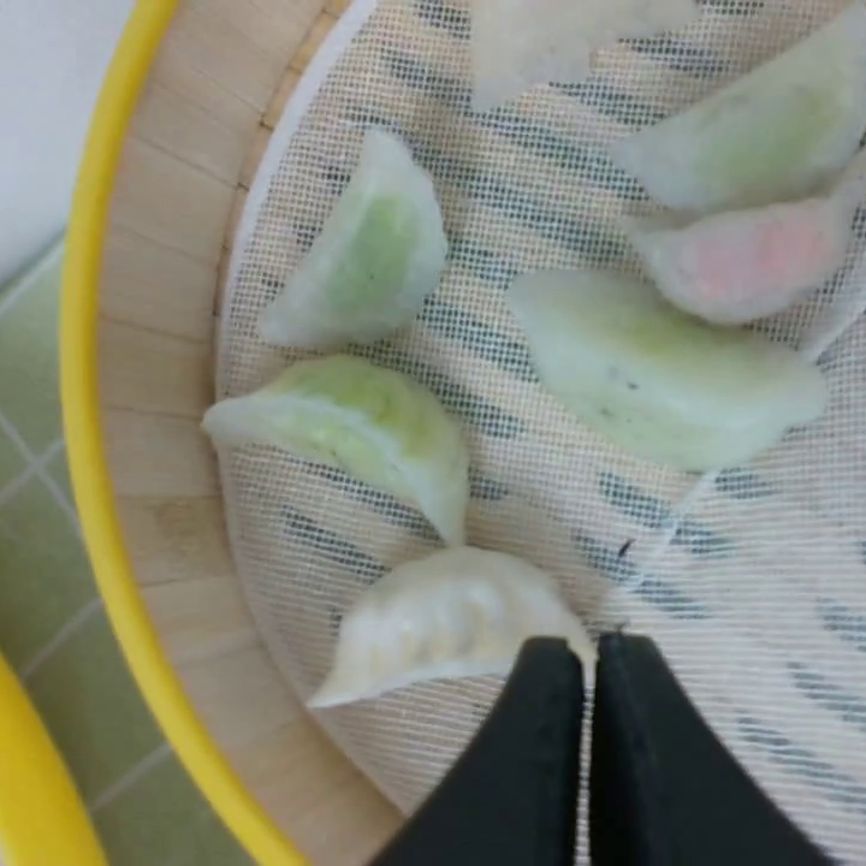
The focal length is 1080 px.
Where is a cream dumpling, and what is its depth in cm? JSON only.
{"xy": [436, 618], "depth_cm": 20.8}
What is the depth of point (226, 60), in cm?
20.5
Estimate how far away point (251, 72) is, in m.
0.21
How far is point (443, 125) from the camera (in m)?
0.21
